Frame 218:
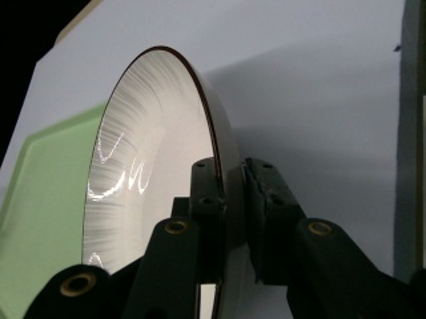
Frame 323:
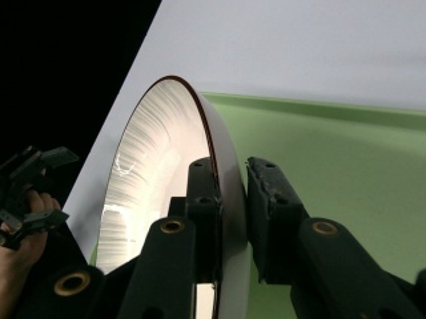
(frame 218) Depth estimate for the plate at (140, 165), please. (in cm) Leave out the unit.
20.0
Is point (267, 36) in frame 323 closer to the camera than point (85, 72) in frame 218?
Yes.
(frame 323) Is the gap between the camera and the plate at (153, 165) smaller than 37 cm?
Yes.
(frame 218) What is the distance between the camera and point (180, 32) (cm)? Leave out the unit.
26.6
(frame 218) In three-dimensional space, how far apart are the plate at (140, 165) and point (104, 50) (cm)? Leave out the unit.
26.8
